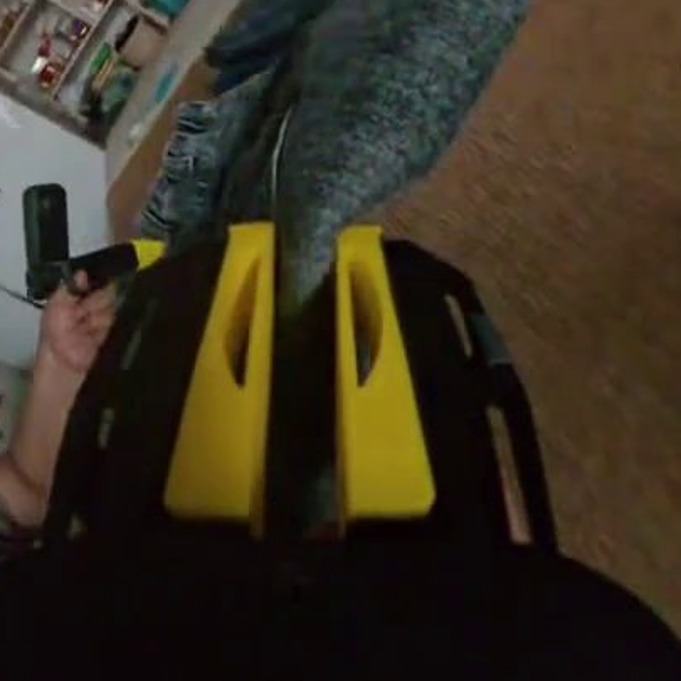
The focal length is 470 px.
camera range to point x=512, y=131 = 416mm
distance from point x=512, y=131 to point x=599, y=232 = 149mm
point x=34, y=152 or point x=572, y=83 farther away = Point x=34, y=152
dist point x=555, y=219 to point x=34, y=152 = 2955mm
